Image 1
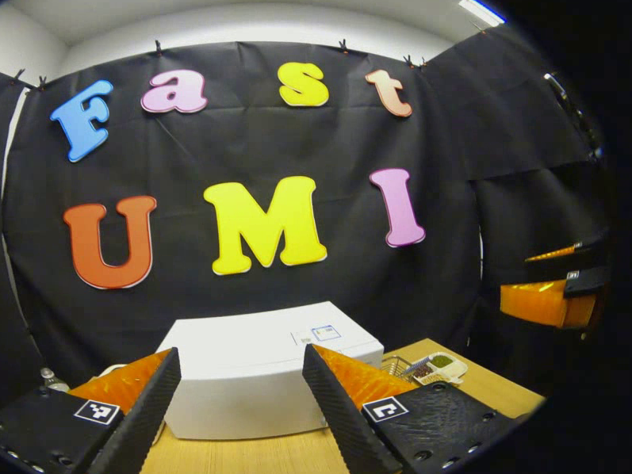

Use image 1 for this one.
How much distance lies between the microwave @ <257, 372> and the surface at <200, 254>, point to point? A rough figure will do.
428 mm
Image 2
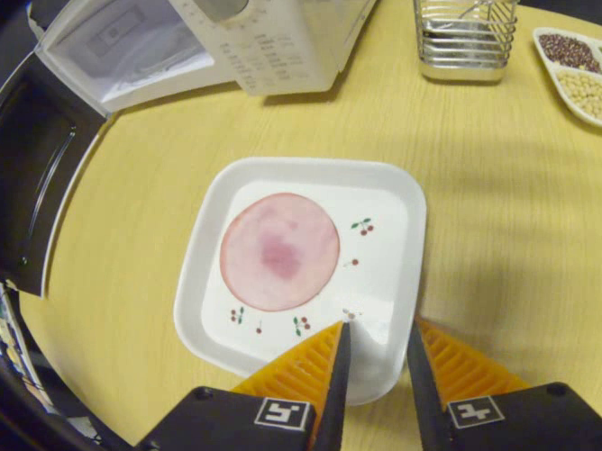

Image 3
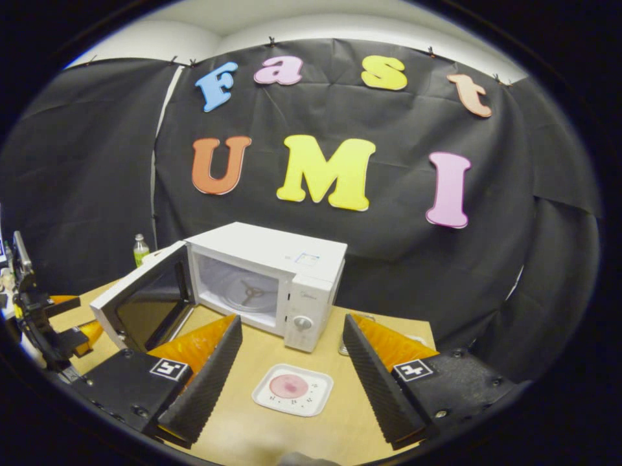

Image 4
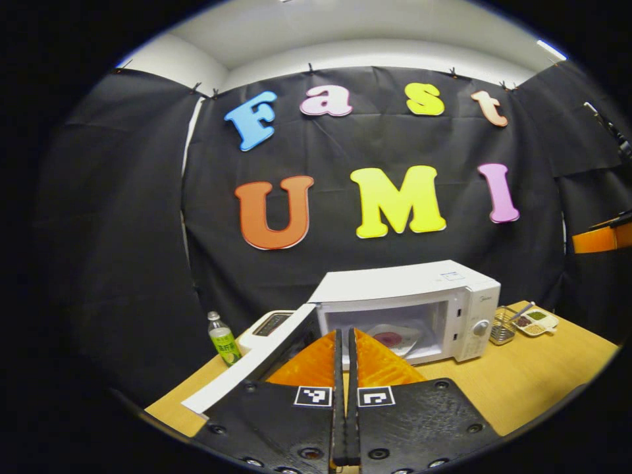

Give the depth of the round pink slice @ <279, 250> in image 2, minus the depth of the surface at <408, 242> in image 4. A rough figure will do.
-506 mm
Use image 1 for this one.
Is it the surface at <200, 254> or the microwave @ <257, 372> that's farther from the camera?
The surface at <200, 254>
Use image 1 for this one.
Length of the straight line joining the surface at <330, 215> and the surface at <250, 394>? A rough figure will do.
583 mm
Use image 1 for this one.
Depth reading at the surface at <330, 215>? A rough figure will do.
762 mm
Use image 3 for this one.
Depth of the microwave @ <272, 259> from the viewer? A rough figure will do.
495 mm
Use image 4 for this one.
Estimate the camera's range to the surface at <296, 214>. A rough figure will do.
737 mm
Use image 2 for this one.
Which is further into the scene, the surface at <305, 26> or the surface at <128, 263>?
The surface at <128, 263>
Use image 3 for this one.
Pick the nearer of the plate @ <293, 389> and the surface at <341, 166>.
The plate @ <293, 389>
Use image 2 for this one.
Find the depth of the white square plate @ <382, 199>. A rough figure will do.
174 mm
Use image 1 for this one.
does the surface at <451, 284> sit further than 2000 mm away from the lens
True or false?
False
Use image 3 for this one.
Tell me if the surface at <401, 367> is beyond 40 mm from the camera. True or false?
True
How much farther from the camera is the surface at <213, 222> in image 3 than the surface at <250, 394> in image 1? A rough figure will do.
590 mm
